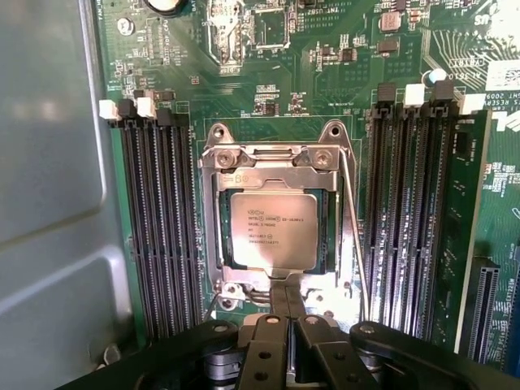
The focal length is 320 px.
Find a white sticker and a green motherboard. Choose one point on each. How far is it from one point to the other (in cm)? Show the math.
White sticker: at (502, 72), depth ~ 12.8 cm
Green motherboard: at (273, 69), depth ~ 14.8 cm
Gap in the image plane ~ 9.3 cm
Depth gap = 14.8 - 12.8 = 2.0 cm
Straight-line distance = sqrt(gap in the image plane**2 + depth gap**2) = sqrt(9.3**2 + 2.0**2) = 9.5 cm
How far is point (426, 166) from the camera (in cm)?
13.9
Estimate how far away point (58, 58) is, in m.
0.144
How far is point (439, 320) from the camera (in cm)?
14.3
